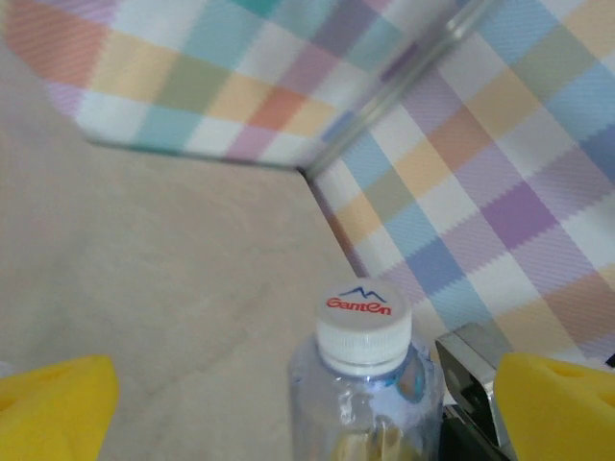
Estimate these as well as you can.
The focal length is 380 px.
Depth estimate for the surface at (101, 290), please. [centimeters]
Looks like 41.4 centimeters.
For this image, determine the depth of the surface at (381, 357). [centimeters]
Looks like 13.8 centimeters.
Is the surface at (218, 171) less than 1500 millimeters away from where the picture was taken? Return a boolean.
true
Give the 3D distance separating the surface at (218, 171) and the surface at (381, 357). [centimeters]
Roughly 57.9 centimeters in a straight line.
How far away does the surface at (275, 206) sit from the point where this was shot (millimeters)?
Somewhere near 716 millimeters.
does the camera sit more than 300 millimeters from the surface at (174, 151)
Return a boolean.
true
